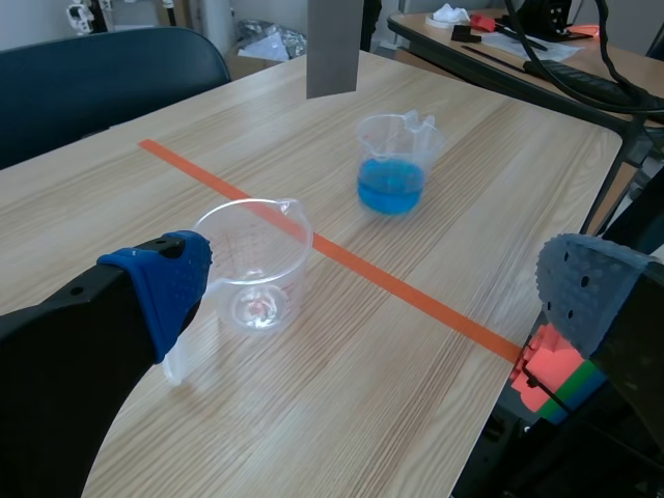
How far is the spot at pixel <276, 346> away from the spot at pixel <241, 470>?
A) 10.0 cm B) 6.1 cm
A
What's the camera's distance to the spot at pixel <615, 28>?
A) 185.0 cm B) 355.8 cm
A
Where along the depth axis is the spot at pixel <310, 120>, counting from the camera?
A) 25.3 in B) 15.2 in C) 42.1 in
A
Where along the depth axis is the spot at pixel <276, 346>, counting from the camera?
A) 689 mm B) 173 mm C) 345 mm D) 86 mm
C
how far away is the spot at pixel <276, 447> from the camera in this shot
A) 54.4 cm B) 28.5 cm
B
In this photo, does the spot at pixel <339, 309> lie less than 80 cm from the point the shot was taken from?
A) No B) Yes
B
